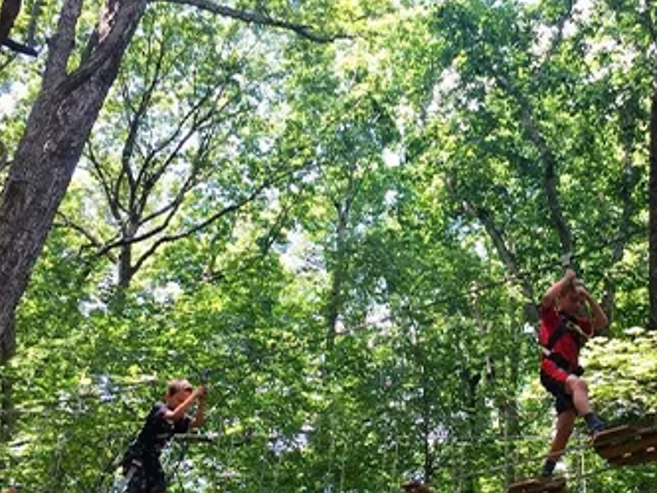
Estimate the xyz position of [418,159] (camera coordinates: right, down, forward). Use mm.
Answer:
(1297, -1251, 14542)

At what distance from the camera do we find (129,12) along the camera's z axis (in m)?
7.57

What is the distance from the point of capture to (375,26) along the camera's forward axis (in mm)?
13552

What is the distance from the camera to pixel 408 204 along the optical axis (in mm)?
16053

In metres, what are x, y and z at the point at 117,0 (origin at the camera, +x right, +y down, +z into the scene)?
(-1.55, -1.82, 7.70)

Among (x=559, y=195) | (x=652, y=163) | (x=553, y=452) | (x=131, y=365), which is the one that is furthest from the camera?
(x=559, y=195)

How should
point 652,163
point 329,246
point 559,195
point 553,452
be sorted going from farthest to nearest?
point 329,246 > point 559,195 > point 652,163 > point 553,452

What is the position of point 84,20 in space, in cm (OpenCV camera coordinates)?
(-346, -322, 1487)

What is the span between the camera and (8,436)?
1255cm

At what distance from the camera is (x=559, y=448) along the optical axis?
541 centimetres

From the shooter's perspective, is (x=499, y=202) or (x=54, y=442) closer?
(x=54, y=442)

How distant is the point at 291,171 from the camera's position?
612 inches

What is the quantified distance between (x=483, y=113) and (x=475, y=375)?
367 cm

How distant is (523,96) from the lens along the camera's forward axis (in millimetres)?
12939

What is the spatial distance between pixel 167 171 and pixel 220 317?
14.9ft

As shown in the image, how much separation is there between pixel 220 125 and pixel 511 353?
19.4ft

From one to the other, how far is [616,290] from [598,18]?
11.1 ft

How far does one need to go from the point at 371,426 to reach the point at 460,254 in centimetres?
419

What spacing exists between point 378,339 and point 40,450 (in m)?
5.52

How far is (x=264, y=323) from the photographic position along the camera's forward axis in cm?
1326

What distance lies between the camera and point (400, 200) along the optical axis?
1633 centimetres

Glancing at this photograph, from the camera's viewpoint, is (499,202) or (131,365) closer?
(131,365)
